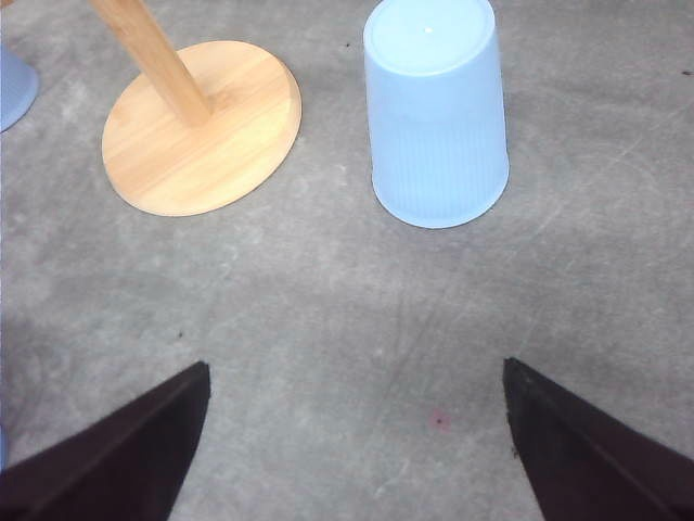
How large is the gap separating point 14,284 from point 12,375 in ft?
0.212

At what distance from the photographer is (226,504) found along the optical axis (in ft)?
0.816

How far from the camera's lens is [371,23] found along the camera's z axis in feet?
0.715

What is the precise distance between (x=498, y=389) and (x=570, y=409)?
0.158 meters

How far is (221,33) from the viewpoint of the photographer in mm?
402

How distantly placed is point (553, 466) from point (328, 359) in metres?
0.181

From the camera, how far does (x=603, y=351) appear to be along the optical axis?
0.805 ft

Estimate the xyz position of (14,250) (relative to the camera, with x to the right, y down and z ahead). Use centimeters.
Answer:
(-24.1, -0.6, 34.7)

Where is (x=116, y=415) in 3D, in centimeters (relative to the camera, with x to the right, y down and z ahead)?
(-4.6, 3.0, 9.5)

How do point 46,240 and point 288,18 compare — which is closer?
point 46,240

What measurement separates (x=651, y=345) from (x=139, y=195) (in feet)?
1.046

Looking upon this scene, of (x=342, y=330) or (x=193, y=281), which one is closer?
(x=342, y=330)

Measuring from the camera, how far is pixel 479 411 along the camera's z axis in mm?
244

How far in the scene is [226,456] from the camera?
0.850 ft

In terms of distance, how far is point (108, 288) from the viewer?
318mm

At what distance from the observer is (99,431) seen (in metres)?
0.088

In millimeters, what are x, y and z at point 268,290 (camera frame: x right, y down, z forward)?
(-53, 19, 295)

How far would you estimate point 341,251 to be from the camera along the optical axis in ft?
0.976

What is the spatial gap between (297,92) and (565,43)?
186 mm

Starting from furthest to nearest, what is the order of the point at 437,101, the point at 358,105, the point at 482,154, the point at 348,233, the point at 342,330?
the point at 358,105 → the point at 348,233 → the point at 342,330 → the point at 482,154 → the point at 437,101

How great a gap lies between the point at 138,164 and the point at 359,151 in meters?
0.155

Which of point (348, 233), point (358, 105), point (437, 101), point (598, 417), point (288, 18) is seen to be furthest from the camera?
point (288, 18)

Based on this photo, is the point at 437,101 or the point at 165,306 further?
the point at 165,306
